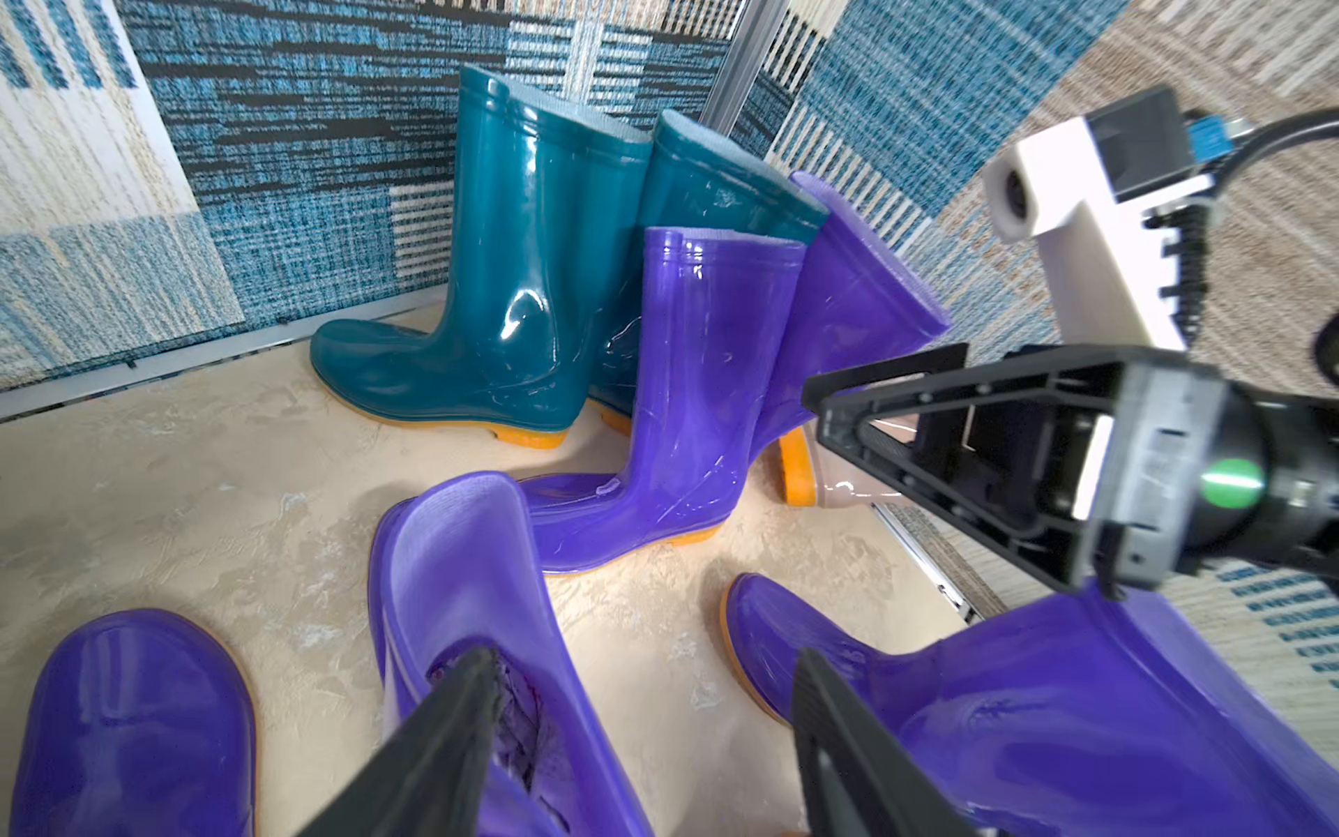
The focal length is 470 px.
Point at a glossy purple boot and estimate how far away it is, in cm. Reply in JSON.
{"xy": [1076, 719], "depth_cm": 25.0}
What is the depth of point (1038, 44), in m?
0.404
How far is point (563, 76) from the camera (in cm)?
47.4
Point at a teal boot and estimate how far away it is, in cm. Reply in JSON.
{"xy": [551, 164], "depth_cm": 33.2}
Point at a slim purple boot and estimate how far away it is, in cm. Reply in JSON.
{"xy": [718, 291], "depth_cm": 35.0}
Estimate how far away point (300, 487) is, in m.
0.376
